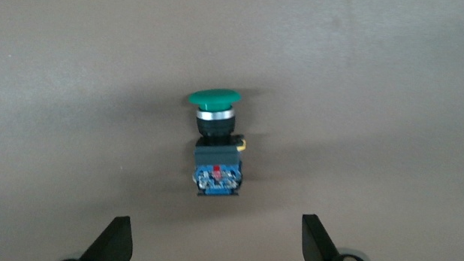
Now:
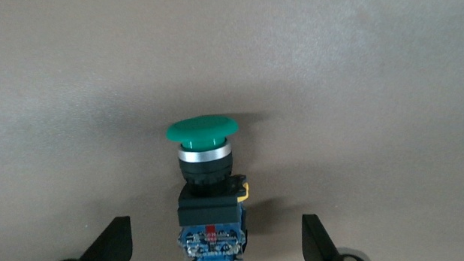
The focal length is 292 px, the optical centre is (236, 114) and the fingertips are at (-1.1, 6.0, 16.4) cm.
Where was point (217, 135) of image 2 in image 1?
[225, 101]
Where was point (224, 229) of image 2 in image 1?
[226, 169]
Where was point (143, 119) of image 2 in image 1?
[169, 89]
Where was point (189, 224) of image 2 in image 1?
[201, 164]
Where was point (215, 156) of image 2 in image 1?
[223, 116]
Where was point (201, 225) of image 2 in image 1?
[210, 165]
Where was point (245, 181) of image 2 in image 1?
[243, 138]
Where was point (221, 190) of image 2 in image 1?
[226, 141]
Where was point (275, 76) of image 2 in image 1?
[270, 62]
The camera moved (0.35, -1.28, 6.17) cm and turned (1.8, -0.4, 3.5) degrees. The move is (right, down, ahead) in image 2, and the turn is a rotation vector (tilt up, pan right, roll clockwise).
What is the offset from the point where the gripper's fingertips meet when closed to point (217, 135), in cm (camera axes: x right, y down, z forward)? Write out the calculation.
Same point in image 1: (225, 101)
Lens distortion: small
With the camera's turn undone = (225, 101) rotated by (-1.8, 0.4, -3.5) degrees = (227, 111)
Disparity in y = 111 − 135 = -24 px
Pixels from centre = 111 − 114 = -3 px
Depth = (focal length × move down − pixels from centre × move ahead) ÷ disparity = (292 × (-1.28) − (-3) × 6.17) ÷ (-24) = (-373.76 − (-18.51)) ÷ (-24) = -355.25 ÷ (-24) = 14.8 cm
Right of the camera = (x − centre x) × depth ÷ focal length = (217 − 236) × 14.8 ÷ 292 = -1.0 cm
Down from the camera = (y − centre y) × depth ÷ focal length = (135 − 114) × 14.8 ÷ 292 = 1.1 cm
From the fingertips = (right, down, depth) − fingertips = (-1.0, 1.1, 14.8) − (-1.1, 6.0, 16.4) = (0.1, -4.9, -1.6) cm
Is that point where the fingertips would close? no
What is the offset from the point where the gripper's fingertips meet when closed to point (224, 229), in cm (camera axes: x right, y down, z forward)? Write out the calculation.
Same point in image 1: (226, 169)
Lens distortion: small
With the camera's turn undone = (226, 169) rotated by (-1.8, 0.4, -3.5) degrees = (232, 179)
Disparity in y = 179 − 229 = -50 px
Pixels from centre = 179 − 114 = 65 px
Depth = (focal length × move down − pixels from centre × move ahead) ÷ disparity = (292 × (-1.28) − 65 × 6.17) ÷ (-50) = (-373.76 − 401.05) ÷ (-50) = -774.81 ÷ (-50) = 15.5 cm
Right of the camera = (x − centre x) × depth ÷ focal length = (224 − 236) × 15.5 ÷ 292 = -0.6 cm
Down from the camera = (y − centre y) × depth ÷ focal length = (229 − 114) × 15.5 ÷ 292 = 6.1 cm
From the fingertips = (right, down, depth) − fingertips = (-0.6, 6.1, 15.5) − (-1.1, 6.0, 16.4) = (0.5, 0.1, -0.9) cm
Is that point where the fingertips would close? yes
